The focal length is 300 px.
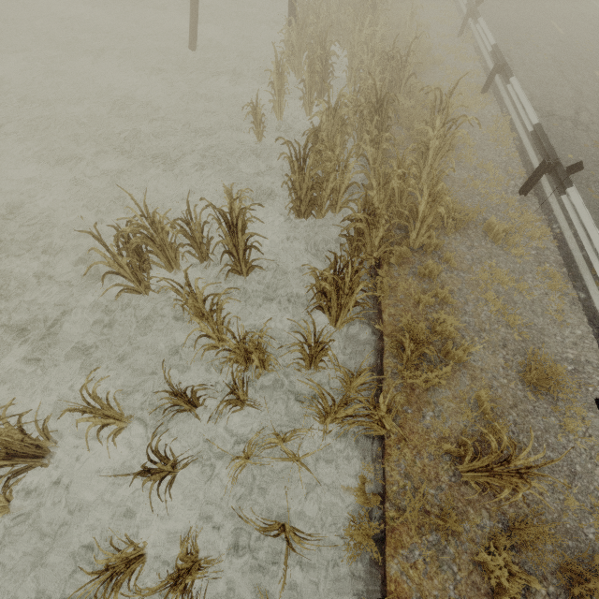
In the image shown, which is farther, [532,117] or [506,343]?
[532,117]

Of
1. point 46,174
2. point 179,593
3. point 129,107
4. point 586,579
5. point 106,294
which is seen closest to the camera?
point 179,593

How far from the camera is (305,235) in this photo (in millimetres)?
6688

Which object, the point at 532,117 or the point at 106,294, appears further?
the point at 532,117

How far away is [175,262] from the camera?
5.70 meters

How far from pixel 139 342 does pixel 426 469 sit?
4.96m

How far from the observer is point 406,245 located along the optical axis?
6.05 meters

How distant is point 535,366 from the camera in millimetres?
4641

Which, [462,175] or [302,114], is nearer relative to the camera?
[462,175]

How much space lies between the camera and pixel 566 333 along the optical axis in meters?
5.26

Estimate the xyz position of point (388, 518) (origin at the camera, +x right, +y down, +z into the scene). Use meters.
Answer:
(1.17, 2.86, 3.92)

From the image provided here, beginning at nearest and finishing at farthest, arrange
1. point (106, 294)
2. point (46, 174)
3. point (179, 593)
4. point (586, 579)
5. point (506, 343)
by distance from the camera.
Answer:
point (179, 593) < point (586, 579) < point (506, 343) < point (106, 294) < point (46, 174)

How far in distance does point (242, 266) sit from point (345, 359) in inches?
99.6

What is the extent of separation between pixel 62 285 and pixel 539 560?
836cm

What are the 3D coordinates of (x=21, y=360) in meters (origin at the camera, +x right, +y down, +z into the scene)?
(-4.70, 1.03, 5.05)

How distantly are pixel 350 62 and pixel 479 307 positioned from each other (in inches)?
349

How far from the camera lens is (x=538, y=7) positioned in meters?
14.2

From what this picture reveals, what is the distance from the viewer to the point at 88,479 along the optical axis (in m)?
4.22

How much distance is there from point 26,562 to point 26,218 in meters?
6.48

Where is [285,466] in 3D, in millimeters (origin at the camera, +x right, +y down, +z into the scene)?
(-198, 2440, 4375)

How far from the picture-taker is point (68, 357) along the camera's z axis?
16.8 ft

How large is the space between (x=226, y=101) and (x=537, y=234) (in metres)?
9.46

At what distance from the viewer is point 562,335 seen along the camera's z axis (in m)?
5.25
